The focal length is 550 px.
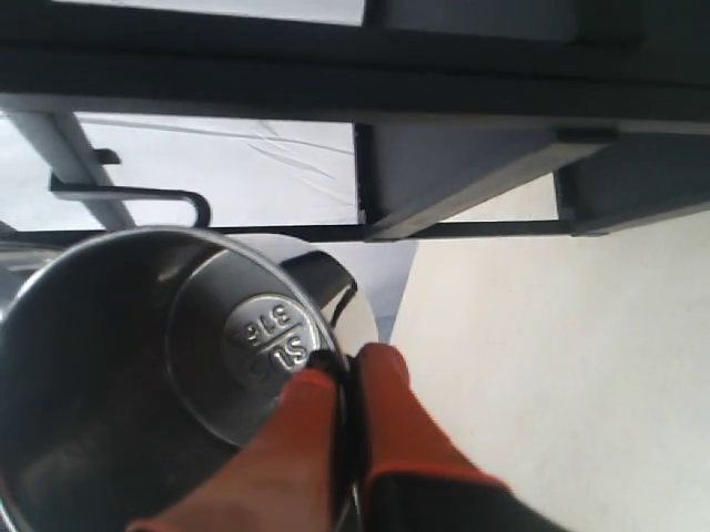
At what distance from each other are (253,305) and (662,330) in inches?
11.43

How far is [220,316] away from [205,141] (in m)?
0.53

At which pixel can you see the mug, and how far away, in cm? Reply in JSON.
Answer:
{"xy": [122, 366], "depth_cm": 15.3}

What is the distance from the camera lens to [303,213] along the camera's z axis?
0.75m

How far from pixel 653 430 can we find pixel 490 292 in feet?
0.69

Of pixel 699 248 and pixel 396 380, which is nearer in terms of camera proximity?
pixel 396 380

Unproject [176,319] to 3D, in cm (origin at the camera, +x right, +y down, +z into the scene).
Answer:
(-5.2, 2.2, 16.2)

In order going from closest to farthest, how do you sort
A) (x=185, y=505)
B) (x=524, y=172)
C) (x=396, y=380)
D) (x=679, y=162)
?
(x=185, y=505)
(x=396, y=380)
(x=524, y=172)
(x=679, y=162)

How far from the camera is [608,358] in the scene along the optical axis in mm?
392

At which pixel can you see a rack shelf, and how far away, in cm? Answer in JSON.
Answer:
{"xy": [467, 166], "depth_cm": 21.6}

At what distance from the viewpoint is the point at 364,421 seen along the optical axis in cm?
9.1

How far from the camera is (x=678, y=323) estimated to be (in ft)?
1.10

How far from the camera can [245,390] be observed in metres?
0.17

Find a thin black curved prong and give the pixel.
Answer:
(166, 193)

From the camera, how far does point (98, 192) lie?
0.18 meters

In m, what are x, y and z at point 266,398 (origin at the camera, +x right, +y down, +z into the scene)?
(-0.026, 0.047, 0.165)

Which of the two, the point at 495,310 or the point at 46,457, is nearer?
the point at 46,457

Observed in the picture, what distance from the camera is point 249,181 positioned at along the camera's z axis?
703 mm

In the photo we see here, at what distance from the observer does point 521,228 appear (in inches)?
15.12

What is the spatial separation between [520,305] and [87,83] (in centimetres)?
43.9
